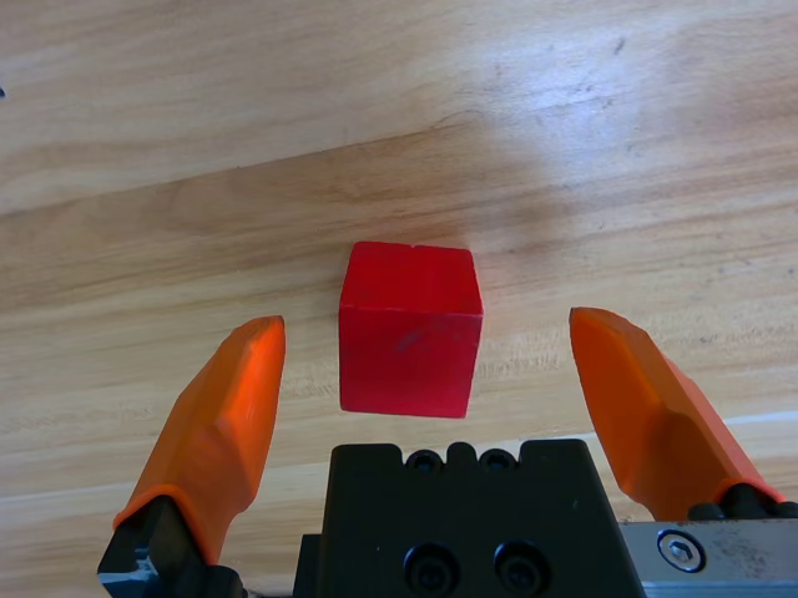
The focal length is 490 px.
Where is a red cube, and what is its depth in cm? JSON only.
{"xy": [412, 302], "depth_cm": 13.4}
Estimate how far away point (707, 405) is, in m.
0.095
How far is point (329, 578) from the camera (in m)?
0.061
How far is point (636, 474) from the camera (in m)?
0.105
